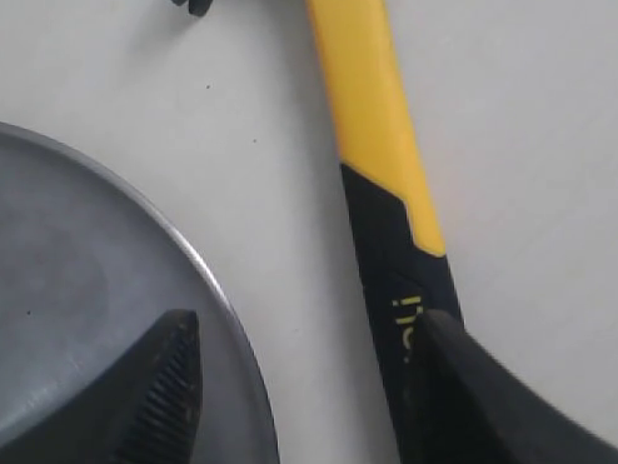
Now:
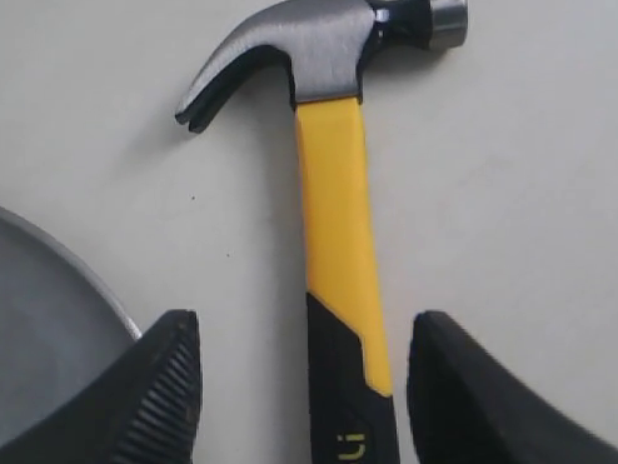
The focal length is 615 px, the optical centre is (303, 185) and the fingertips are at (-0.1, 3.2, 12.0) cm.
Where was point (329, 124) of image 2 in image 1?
out of view
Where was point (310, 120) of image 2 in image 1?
out of view
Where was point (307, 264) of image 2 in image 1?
[336, 135]
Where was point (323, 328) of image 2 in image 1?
[362, 197]
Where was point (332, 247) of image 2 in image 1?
[359, 111]
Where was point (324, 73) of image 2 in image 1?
out of view
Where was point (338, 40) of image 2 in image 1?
out of view
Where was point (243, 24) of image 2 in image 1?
out of view
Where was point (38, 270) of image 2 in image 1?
[67, 185]
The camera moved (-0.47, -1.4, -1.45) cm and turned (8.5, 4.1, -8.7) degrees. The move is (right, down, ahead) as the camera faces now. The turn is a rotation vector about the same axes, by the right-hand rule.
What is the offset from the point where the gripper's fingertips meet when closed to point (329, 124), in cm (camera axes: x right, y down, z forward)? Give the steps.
In image 1: out of view, so can't triangulate
Depth by eye ≈ 22.0 cm
Right of the camera = (x − centre x) × depth ÷ focal length = (329 − 303) × 22.0 ÷ 615 = 0.9 cm
Down from the camera = (y − centre y) × depth ÷ focal length = (124 − 185) × 22.0 ÷ 615 = -2.2 cm
Offset = (right, down, depth) − fingertips = (0.9, -2.2, 22.0) − (-0.1, 3.2, 12.0) = (1.0, -5.4, 10.0) cm
Would closing now pinch that exact spot? no
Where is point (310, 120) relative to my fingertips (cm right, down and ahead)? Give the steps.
In image 1: out of view, so can't triangulate
Depth by eye ≈ 22.1 cm
Right of the camera = (x − centre x) × depth ÷ focal length = (310 − 303) × 22.1 ÷ 615 = 0.3 cm
Down from the camera = (y − centre y) × depth ÷ focal length = (120 − 185) × 22.1 ÷ 615 = -2.3 cm
Offset = (right, down, depth) − fingertips = (0.3, -2.3, 22.1) − (-0.1, 3.2, 12.0) = (0.4, -5.5, 10.1) cm
Would closing now pinch that exact spot? no
